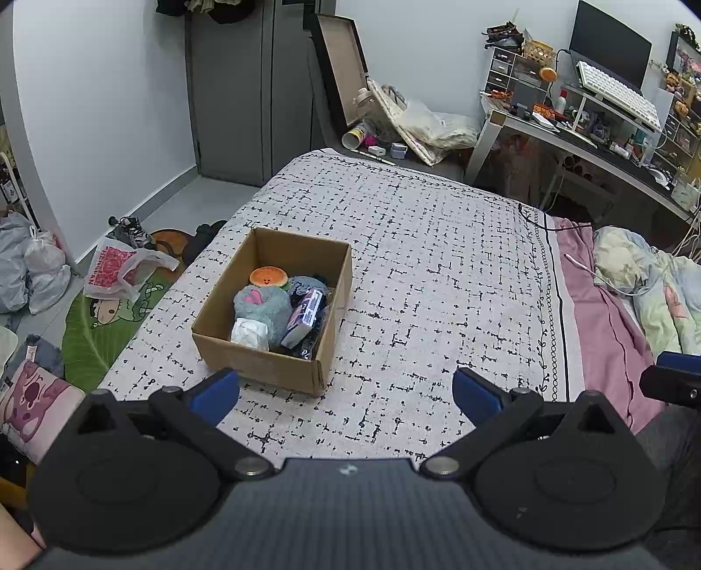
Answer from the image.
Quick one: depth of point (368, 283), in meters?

0.524

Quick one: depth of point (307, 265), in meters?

0.492

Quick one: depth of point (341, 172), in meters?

0.779

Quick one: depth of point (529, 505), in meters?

0.043

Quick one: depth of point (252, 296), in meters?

0.426

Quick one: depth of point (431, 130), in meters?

0.919

